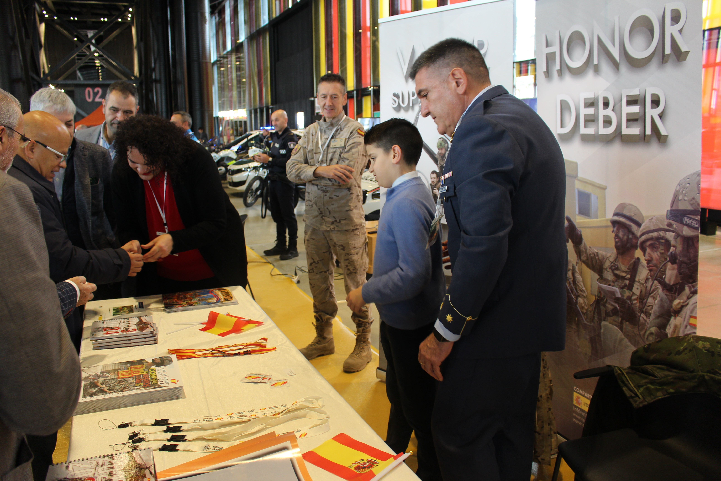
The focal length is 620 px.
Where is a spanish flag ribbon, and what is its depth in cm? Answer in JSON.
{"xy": [224, 350], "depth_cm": 210.2}
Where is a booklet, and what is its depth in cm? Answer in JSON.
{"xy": [129, 384], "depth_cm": 182.2}
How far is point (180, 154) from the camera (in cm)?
263.0
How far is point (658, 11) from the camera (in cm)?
210.0
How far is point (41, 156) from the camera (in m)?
2.303
